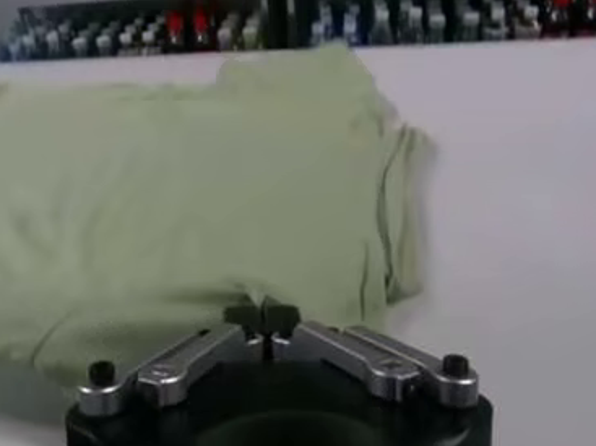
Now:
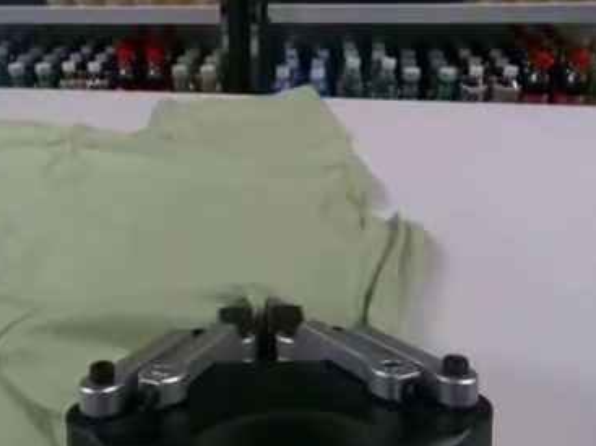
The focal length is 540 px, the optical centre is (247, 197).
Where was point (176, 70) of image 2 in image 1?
[221, 34]
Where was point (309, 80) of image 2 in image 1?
[342, 34]
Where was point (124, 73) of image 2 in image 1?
[174, 40]
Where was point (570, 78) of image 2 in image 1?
[590, 14]
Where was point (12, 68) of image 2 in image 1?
[76, 43]
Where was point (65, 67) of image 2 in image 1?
[122, 38]
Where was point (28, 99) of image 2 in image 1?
[120, 68]
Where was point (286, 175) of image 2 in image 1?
[323, 110]
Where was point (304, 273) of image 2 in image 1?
[338, 170]
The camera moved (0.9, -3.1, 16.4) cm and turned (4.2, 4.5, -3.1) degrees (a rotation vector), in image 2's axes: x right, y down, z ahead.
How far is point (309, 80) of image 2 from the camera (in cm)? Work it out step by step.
Match in image 1: (342, 34)
Lens distortion: small
Without the rotation = (342, 34) rotated by (-4.2, -4.5, 3.1) degrees = (305, 82)
Disparity in x = 305 − 309 = -4 px, too small to triangulate
Estimated depth ≈ 129.4 cm
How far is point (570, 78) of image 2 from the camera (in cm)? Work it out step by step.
Match in image 1: (590, 14)
Lens distortion: small
Without the rotation = (590, 14) rotated by (-4.2, -4.5, 3.1) degrees = (535, 81)
Disparity in x = 535 − 570 = -35 px
Pixels from centre = 535 − 247 = 288 px
Depth = (focal length × move right − pixels from centre × move ahead) / disparity = (540 × 0.9 − 288 × 16.4) / (-35) = (486 − 4723.2) / (-35) = -4237.2 / (-35) = 121.1 cm
